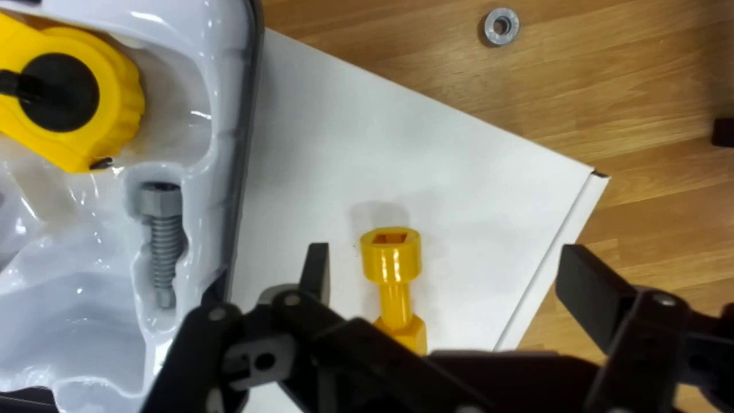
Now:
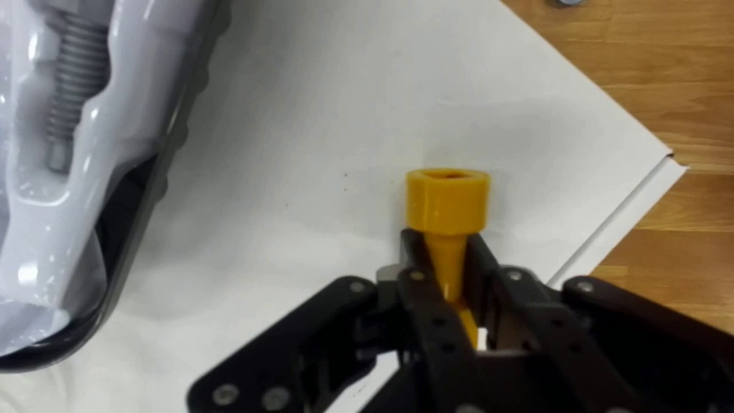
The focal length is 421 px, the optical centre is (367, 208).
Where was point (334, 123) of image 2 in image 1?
[334, 209]
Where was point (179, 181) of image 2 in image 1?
[235, 276]
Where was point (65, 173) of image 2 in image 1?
[172, 308]
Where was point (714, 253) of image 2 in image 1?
[690, 210]
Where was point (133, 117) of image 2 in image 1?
[205, 263]
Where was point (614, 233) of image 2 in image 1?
[570, 235]
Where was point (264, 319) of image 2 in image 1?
hidden
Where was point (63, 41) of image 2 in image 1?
[153, 230]
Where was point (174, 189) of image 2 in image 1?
[232, 282]
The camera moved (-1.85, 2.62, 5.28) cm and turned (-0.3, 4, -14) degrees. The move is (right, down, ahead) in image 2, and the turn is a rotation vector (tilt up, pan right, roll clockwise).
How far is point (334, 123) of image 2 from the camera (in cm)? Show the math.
In image 1: (334, 209)
Lens distortion: small
Without the rotation = (334, 209) rotated by (0.3, -4, 14) degrees = (306, 195)
Disparity in y = 195 - 123 = 72 px
Pixels from centre = 195 - 208 = -13 px
Depth = (focal length * move down - pixels from centre * move ahead) / disparity = (421 * 2.62 - (-13) * 5.28) / 72 = (1103.02 - (-68.64)) / 72 = 1171.66 / 72 = 16.3 cm
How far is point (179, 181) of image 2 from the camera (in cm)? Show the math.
In image 1: (235, 276)
Lens distortion: small
Without the rotation = (235, 276) rotated by (0.3, -4, 14) degrees = (190, 237)
Disparity in y = 237 - 181 = 56 px
Pixels from centre = 237 - 208 = 29 px
Depth = (focal length * move down - pixels from centre * move ahead) / disparity = (421 * 2.62 - 29 * 5.28) / 56 = (1103.02 - 153.12) / 56 = 949.9 / 56 = 17.0 cm
